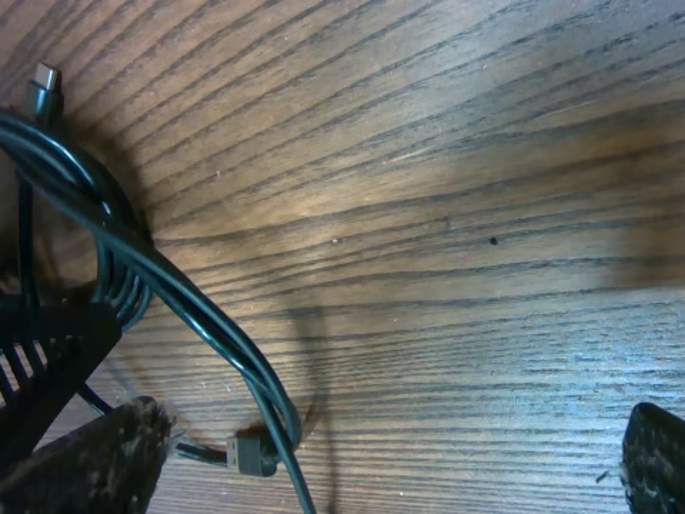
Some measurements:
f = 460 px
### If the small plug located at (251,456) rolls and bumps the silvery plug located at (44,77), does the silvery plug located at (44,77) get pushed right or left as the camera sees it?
left

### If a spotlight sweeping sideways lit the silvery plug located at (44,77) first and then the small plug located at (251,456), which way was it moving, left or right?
right

